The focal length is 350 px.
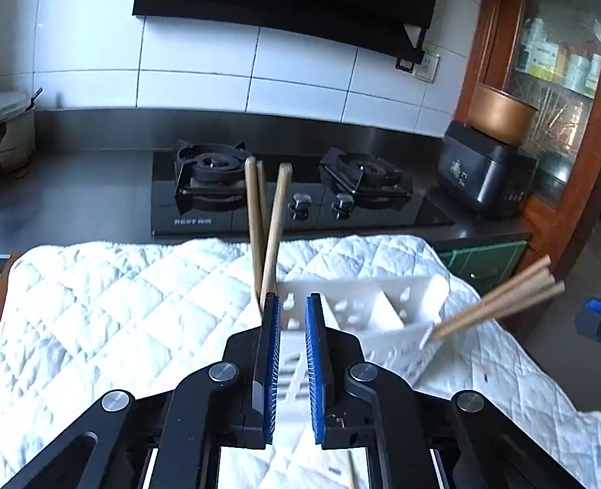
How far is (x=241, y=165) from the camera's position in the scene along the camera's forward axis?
0.796 metres

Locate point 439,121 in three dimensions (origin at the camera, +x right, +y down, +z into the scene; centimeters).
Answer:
(56.5, -48.3, 125.5)

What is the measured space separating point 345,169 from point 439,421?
0.891 m

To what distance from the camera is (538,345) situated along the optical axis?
1349 millimetres

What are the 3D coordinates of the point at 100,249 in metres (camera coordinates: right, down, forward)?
(-0.304, 0.012, 0.467)

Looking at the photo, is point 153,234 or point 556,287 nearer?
point 556,287

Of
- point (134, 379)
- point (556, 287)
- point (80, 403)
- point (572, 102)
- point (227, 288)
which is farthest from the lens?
point (572, 102)

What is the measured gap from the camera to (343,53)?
0.971 metres

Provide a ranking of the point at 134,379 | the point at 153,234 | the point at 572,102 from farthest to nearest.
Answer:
1. the point at 572,102
2. the point at 153,234
3. the point at 134,379

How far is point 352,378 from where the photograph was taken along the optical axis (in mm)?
79

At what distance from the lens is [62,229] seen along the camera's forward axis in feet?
1.714

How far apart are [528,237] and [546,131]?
387 millimetres

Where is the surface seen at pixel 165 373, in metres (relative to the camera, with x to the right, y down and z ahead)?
(-0.143, 0.141, 0.335)

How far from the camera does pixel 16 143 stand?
1.973ft

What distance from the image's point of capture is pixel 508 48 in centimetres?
97.8

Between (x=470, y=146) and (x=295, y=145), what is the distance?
54.9cm

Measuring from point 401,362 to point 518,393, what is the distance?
0.248 m

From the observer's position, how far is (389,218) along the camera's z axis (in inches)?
32.42

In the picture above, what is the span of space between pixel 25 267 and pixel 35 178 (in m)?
0.382

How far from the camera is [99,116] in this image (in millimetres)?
797

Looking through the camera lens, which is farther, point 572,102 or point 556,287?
point 572,102

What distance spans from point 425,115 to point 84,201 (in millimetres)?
1179

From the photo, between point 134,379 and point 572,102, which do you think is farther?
point 572,102
